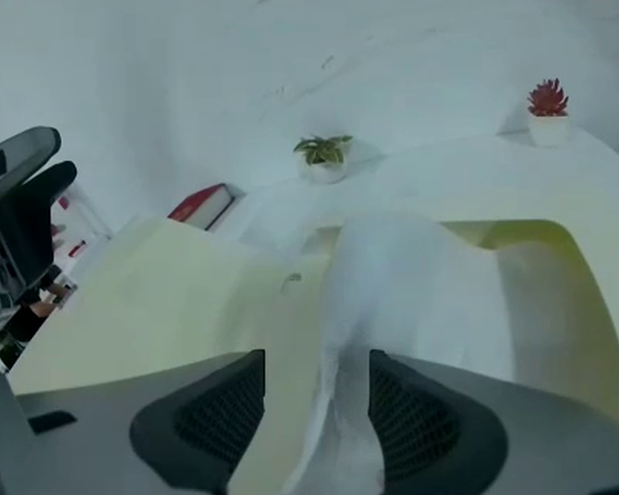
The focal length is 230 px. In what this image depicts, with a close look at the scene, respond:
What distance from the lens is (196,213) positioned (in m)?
0.44

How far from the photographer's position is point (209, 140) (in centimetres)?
43.6

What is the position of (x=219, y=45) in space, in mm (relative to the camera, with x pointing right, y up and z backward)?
(-153, 333, -292)

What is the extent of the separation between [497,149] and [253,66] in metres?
0.40

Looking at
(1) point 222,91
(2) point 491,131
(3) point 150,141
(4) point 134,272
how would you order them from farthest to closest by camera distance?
(3) point 150,141, (1) point 222,91, (2) point 491,131, (4) point 134,272

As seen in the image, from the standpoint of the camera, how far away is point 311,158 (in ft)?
1.07

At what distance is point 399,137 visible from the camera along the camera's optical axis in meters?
0.33

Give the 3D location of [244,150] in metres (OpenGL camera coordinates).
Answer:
(-0.132, 0.193, -0.434)

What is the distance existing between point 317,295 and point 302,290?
18 mm

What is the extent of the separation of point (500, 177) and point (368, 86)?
222 mm

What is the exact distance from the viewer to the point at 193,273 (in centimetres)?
24.3

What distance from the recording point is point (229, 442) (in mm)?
70

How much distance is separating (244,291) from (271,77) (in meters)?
0.33

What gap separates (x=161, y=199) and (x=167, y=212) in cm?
4.7

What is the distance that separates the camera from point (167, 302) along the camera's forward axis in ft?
0.72

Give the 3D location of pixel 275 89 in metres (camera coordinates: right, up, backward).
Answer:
(-0.059, 0.259, -0.331)

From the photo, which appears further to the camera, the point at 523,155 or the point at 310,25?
the point at 310,25

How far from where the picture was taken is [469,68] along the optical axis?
0.22 meters

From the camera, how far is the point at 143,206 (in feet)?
2.22

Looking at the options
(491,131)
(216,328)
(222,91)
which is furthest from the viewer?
(222,91)

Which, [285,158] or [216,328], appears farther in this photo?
[285,158]

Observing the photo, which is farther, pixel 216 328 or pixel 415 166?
pixel 415 166

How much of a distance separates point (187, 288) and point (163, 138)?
43.5 cm
